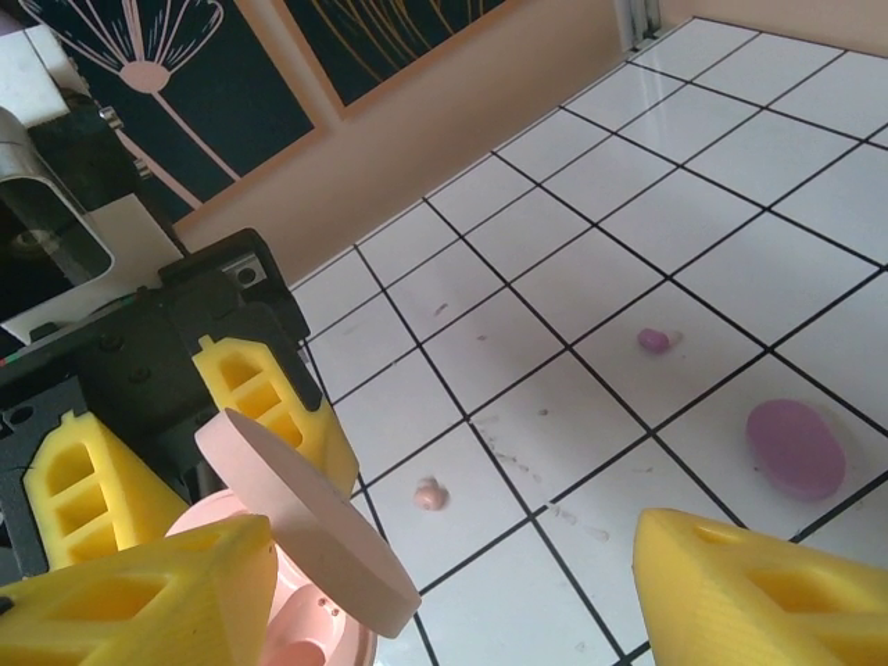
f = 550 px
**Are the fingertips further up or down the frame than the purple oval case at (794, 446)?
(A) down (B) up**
(A) down

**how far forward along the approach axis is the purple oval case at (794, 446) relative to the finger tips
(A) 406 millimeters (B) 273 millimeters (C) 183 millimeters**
(C) 183 millimeters

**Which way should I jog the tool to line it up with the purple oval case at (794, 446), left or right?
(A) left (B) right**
(B) right

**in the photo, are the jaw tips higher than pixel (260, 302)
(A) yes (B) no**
(B) no

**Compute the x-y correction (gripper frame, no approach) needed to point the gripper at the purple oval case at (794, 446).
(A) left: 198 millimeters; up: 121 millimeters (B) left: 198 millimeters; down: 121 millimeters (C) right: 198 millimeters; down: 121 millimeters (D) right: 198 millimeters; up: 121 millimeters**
(C) right: 198 millimeters; down: 121 millimeters

